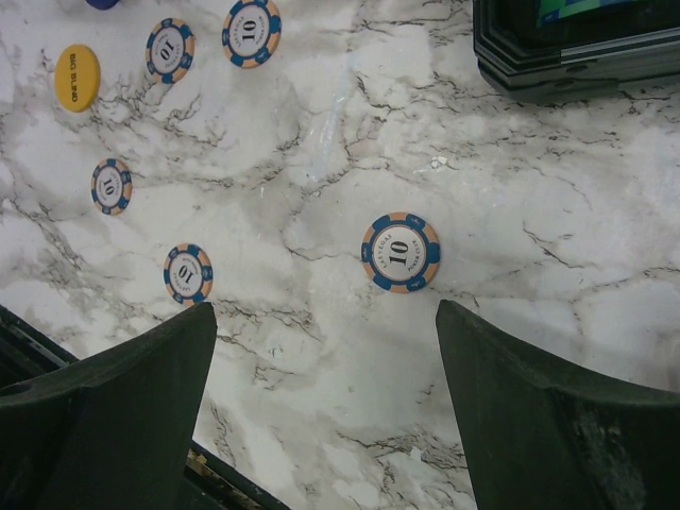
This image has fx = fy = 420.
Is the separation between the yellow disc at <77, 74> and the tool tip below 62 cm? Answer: Yes
